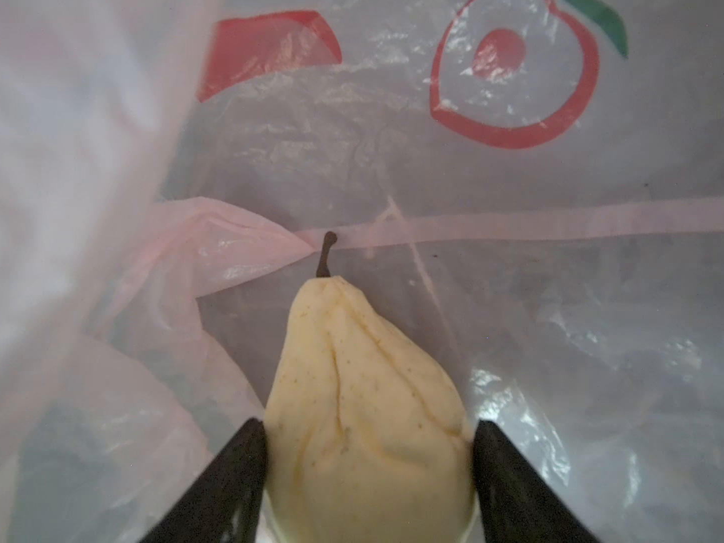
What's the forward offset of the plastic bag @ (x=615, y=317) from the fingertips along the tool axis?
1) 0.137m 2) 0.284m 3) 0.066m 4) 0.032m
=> 4)
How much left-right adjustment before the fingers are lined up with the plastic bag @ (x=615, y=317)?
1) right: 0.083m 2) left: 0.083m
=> 1)
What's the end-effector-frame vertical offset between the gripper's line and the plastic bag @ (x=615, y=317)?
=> Up: 0.014m
